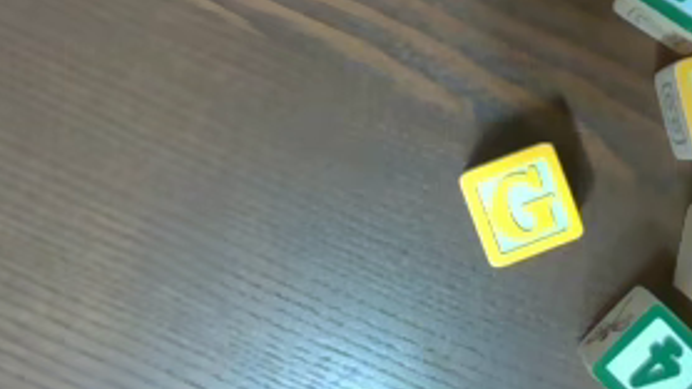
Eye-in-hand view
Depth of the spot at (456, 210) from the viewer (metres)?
It's about 0.27 metres away.
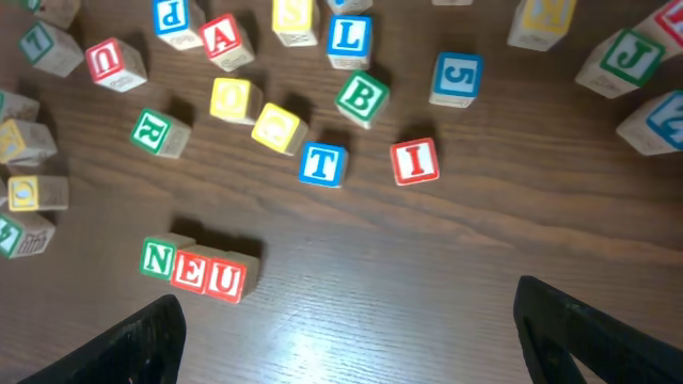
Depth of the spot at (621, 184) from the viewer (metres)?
It's about 0.25 metres away.
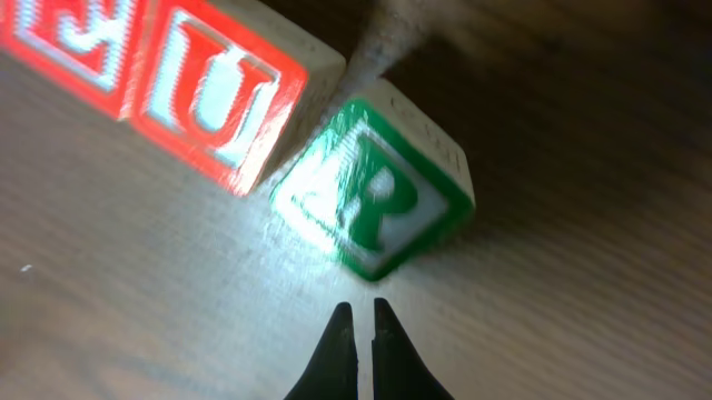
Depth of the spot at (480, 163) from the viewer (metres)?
It's about 0.09 metres away.
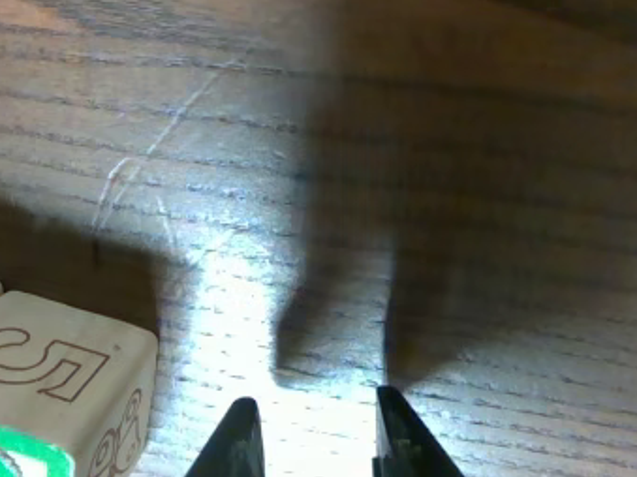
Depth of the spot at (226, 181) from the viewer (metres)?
It's about 0.09 metres away.
